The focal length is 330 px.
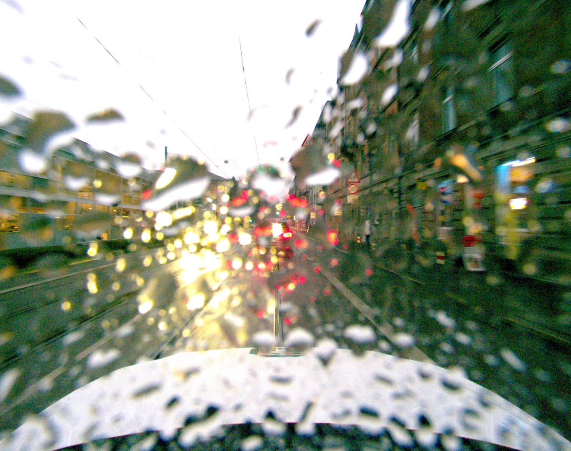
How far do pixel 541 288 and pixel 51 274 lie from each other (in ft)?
43.2

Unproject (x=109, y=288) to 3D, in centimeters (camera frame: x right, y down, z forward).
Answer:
(-412, 146, 754)

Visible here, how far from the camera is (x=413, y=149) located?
16.5m

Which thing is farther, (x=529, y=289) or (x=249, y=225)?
(x=249, y=225)

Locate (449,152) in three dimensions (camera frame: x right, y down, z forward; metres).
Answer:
(6.29, -2.78, 13.00)

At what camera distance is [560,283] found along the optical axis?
8.03m

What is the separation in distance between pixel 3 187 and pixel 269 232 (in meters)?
13.0

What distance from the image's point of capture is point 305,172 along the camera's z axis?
18170mm

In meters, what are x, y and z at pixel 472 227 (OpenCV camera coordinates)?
(6.67, 0.07, 12.15)

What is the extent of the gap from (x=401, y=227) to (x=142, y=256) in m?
13.2

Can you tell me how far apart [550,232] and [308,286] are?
6.01 meters

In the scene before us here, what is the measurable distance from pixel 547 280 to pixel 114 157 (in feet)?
92.3

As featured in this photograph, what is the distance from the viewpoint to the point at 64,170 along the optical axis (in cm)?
2138

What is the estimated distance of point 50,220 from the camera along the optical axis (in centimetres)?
1900

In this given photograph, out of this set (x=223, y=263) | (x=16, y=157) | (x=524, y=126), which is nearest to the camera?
(x=524, y=126)

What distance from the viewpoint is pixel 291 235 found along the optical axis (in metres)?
15.1

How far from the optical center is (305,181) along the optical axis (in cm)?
1824

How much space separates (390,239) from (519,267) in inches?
412

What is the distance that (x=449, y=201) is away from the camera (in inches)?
486

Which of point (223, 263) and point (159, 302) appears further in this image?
point (223, 263)

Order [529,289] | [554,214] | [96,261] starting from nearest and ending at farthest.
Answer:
[529,289] < [554,214] < [96,261]

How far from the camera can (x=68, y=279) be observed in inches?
355
